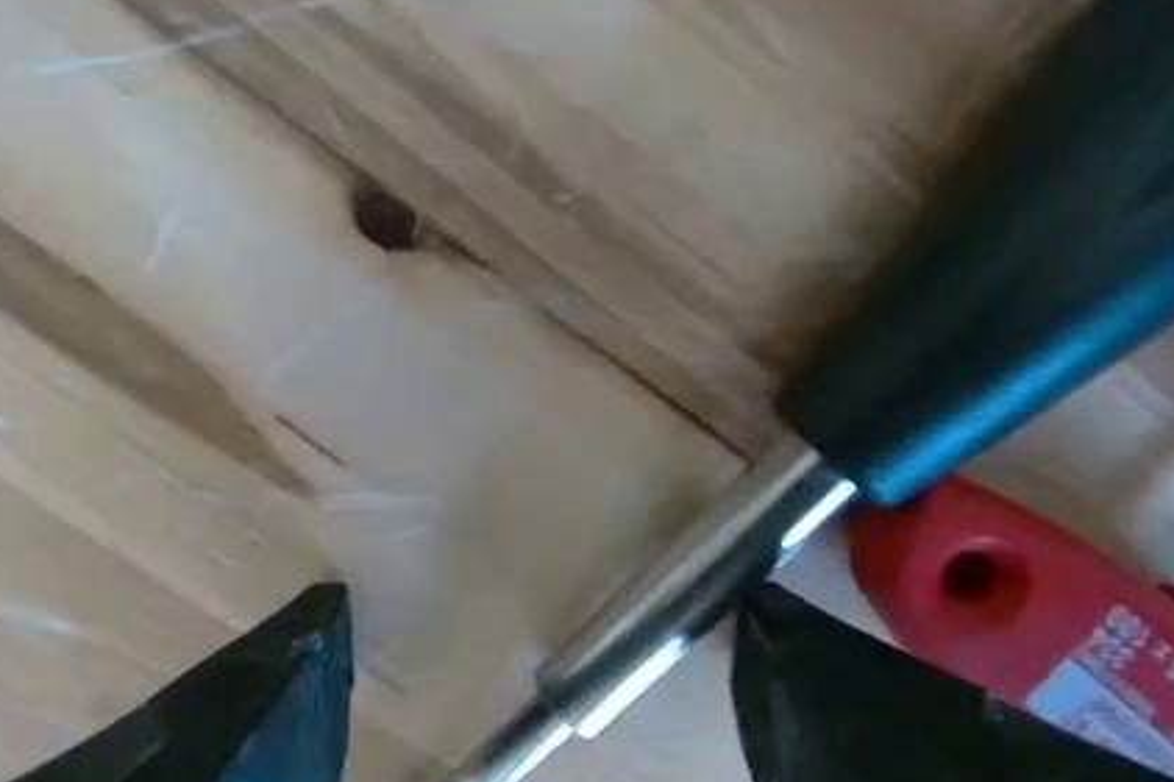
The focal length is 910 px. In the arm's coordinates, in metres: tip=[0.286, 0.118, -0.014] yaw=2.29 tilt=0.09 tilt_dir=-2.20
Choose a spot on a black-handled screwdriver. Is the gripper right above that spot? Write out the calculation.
Black-handled screwdriver: pixel (1055, 232)
Spot straight below the gripper: (550, 620)
Error right in the image ≈ 0.046 m
Error up in the image ≈ 0.046 m
Image right, in the arm's axes = (cos(yaw), sin(yaw)) = (cos(2.29), sin(2.29)) = (-0.659, 0.752)
Image up, in the arm's axes = (-sin(yaw), cos(yaw)) = (-0.752, -0.659)
Move = error right × image right + error up × image up = 0.046 × (-0.659, 0.752) + 0.046 × (-0.752, -0.659) = (-0.065, 0.004) m
Target = tip + move = (0.286, 0.118) + (-0.065, 0.004) = (0.221, 0.122) m
Length of the move = √((-0.065)² + 0.004²) = 0.065 m
Lined up (within 0.02 m)? 0.065 ≥ 0.02, so no
